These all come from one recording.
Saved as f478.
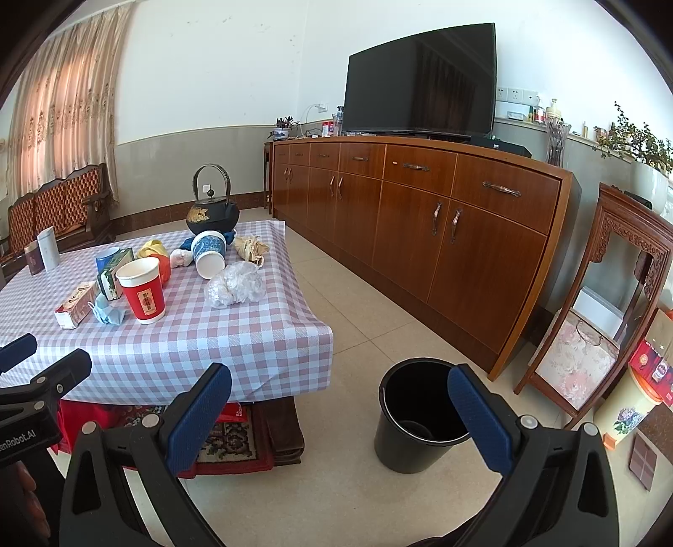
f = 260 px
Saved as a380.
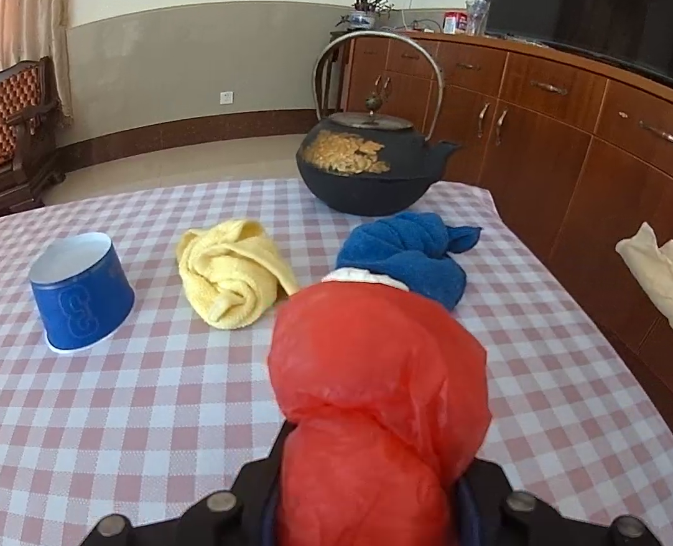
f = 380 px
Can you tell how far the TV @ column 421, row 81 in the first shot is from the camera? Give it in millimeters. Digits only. 992
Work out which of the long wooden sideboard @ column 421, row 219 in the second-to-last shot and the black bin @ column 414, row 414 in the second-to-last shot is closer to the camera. black bin
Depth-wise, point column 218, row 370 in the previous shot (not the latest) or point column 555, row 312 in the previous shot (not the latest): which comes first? point column 218, row 370 in the previous shot (not the latest)
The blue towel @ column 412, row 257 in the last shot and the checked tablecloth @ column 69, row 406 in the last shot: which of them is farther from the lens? blue towel
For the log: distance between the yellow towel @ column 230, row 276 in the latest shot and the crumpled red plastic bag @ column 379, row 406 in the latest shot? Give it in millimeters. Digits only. 168
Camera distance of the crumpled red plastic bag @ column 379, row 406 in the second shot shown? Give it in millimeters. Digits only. 87
